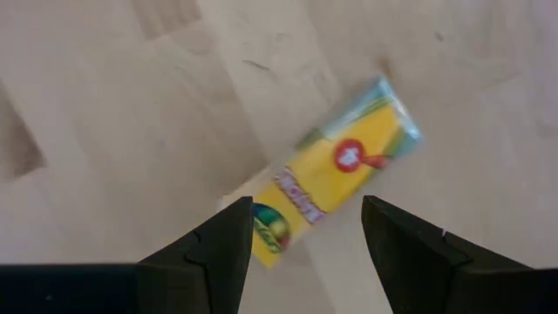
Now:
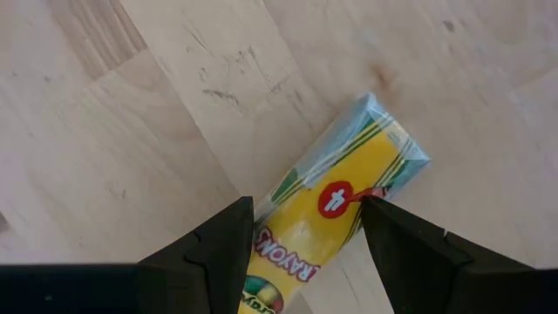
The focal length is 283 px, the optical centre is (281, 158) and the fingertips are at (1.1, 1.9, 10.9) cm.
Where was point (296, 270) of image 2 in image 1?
[306, 211]
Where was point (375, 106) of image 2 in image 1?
[384, 83]
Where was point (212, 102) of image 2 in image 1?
[250, 71]
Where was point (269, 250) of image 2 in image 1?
[287, 186]
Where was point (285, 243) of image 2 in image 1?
[301, 183]
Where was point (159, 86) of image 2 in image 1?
[206, 53]
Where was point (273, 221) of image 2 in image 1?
[291, 166]
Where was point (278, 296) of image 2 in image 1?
[286, 232]
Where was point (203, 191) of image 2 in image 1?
[232, 143]
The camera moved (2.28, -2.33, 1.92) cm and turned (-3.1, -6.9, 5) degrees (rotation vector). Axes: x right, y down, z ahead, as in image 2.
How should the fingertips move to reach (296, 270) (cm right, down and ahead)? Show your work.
In image 1: (306, 211)
Lens distortion: small
Corrected for the turn = (306, 211) rotated by (3.1, 6.9, -5) degrees = (344, 192)
Shift in y = 192 − 270 = -78 px
Pixels from centre = 192 − 158 = 34 px
Depth = (focal length × move down − pixels from centre × move ahead) ÷ shift = (283 × (-2.33) − 34 × 1.92) ÷ (-78) = (-659.39 − 65.28) ÷ (-78) = -724.67 ÷ (-78) = 9.3 cm
Right of the camera = (x − centre x) × depth ÷ focal length = (296 − 281) × 9.3 ÷ 283 = 0.5 cm
Down from the camera = (y − centre y) × depth ÷ focal length = (270 − 158) × 9.3 ÷ 283 = 3.7 cm
Offset = (right, down, depth) − fingertips = (0.5, 3.7, 9.3) − (1.1, 1.9, 10.9) = (-0.6, 1.8, -1.6) cm
Between the fingers? maybe
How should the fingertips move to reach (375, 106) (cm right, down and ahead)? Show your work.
In image 1: (384, 83)
Lens distortion: small
Corrected for the turn = (384, 83) rotated by (3.1, 6.9, -5) degrees = (418, 51)
Shift in y = 51 − 106 = -55 px
Pixels from centre = 51 − 158 = -107 px
Depth = (focal length × move down − pixels from centre × move ahead) ÷ shift = (283 × (-2.33) − (-107) × 1.92) ÷ (-55) = (-659.39 − (-205.44)) ÷ (-55) = -453.95 ÷ (-55) = 8.3 cm
Right of the camera = (x − centre x) × depth ÷ focal length = (375 − 281) × 8.3 ÷ 283 = 2.8 cm
Down from the camera = (y − centre y) × depth ÷ focal length = (106 − 158) × 8.3 ÷ 283 = -1.5 cm
Offset = (right, down, depth) − fingertips = (2.8, -1.5, 8.3) − (1.1, 1.9, 10.9) = (1.7, -3.4, -2.6) cm
Between the fingers? no
